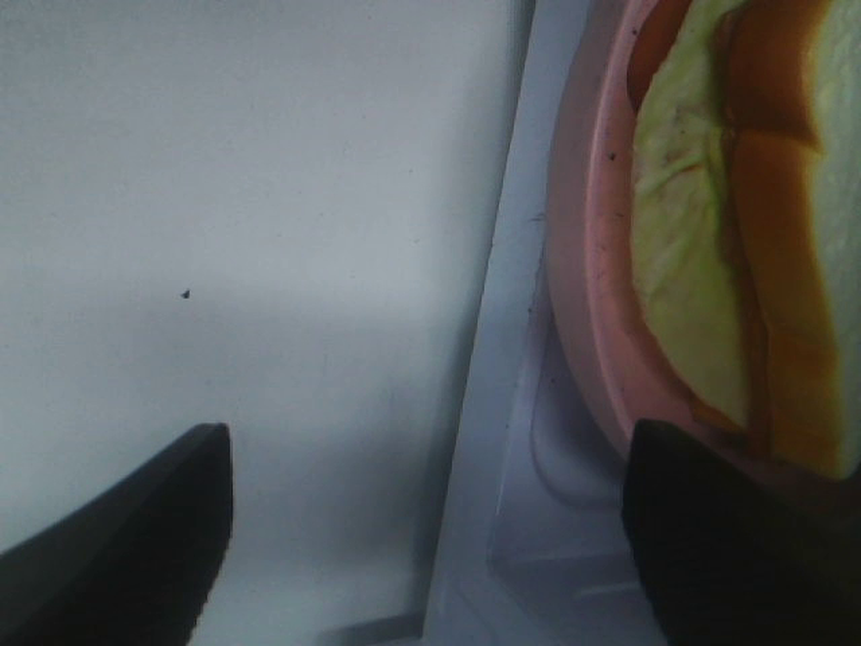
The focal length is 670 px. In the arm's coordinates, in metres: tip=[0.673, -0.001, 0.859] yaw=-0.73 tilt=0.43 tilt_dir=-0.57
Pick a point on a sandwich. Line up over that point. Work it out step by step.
Sandwich: pixel (745, 86)
Spot straight below the gripper: (282, 302)
Offset right in the image ≈ 0.109 m
Offset up in the image ≈ 0.067 m
Image right, in the arm's axes = (cos(yaw), sin(yaw)) = (cos(-0.73), sin(-0.73)) = (0.745, -0.667)
Image up, in the arm's axes = (-sin(yaw), cos(yaw)) = (0.667, 0.745)
Move = offset right · image right + offset up · image up = 0.109 · (0.745, -0.667) + 0.067 · (0.667, 0.745) = (0.126, -0.023) m
Target = tip + move = (0.673, -0.001) + (0.126, -0.023) = (0.799, -0.024) m
Distance to move = √(0.126² + (-0.023)²) = 0.128 m
Lined up to begin with (within 0.02 m)? 0.128 ≥ 0.02, so no
